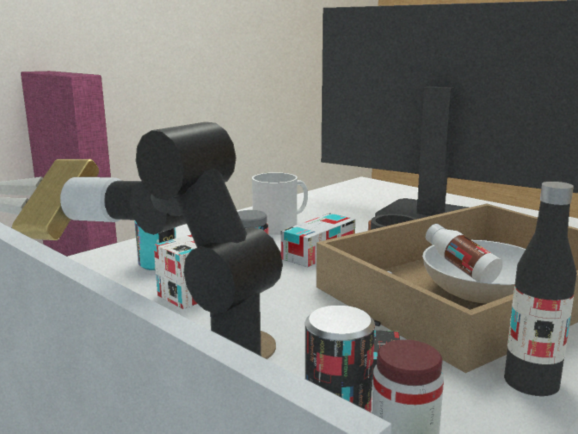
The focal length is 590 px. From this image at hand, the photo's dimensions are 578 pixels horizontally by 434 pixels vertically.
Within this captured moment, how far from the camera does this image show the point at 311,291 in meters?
0.911

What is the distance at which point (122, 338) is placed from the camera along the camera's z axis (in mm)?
418

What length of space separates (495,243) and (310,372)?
527 millimetres

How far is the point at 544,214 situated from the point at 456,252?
0.233m

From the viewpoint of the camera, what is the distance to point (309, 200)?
142.5cm

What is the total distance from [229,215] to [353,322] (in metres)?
0.162

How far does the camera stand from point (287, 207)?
45.95 inches

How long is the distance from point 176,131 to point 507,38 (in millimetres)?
864

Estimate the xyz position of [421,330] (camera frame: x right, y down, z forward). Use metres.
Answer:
(0.167, 0.143, 0.738)

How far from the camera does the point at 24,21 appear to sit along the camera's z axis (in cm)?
253.4

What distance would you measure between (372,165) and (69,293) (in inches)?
37.71

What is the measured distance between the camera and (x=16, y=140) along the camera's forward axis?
262.1 centimetres

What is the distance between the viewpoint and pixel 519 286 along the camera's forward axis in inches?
24.72

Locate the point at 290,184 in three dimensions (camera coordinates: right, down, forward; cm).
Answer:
(0.3, -6.3, 115.8)

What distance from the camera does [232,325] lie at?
19.14 inches

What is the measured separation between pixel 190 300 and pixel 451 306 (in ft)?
1.233

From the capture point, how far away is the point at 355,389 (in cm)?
54.2

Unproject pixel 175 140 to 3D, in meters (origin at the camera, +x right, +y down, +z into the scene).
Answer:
(-0.089, -0.059, 0.458)
